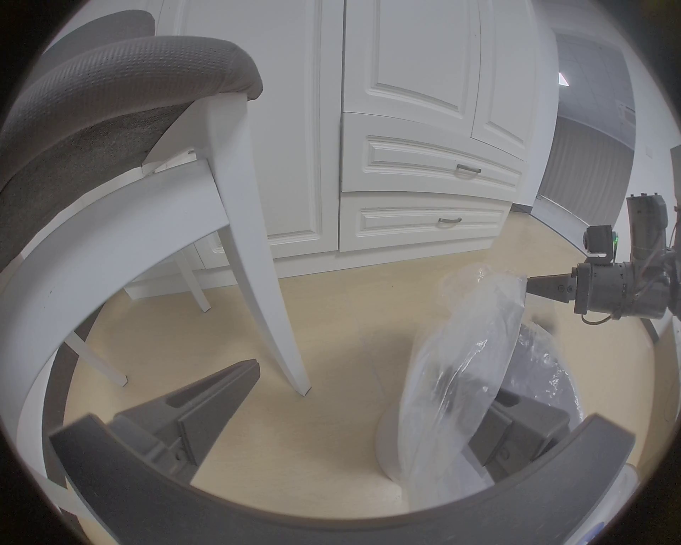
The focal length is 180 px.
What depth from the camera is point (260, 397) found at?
30.4cm

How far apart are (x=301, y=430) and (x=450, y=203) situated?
2.367 ft

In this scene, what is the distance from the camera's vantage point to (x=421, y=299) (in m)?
0.518

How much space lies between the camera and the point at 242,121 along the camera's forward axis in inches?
2.95

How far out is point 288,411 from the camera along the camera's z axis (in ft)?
0.950

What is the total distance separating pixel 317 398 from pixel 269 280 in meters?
0.296

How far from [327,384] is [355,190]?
17.47 inches

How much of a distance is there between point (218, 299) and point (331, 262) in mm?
372

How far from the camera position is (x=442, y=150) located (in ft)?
1.310

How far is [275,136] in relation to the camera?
1.039 ft

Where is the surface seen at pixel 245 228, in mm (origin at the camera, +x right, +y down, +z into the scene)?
(-59, -28, 106)

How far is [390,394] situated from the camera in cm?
32.2

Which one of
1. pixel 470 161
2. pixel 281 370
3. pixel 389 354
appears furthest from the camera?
pixel 470 161

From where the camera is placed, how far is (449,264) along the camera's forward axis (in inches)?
25.84

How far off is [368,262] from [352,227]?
162 mm

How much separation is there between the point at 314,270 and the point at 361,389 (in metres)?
0.374

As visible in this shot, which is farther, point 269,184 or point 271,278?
point 269,184

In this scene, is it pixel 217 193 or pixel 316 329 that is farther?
pixel 316 329

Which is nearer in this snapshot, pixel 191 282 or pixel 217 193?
pixel 217 193

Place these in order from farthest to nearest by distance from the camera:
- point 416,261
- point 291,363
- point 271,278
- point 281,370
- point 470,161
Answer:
point 416,261 > point 470,161 > point 281,370 > point 291,363 > point 271,278

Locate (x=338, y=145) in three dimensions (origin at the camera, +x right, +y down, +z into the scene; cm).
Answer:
(-0.3, -28.5, 36.1)

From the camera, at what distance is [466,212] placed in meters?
0.570

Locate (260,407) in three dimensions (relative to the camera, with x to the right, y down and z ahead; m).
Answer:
(-0.153, 0.258, 0.289)
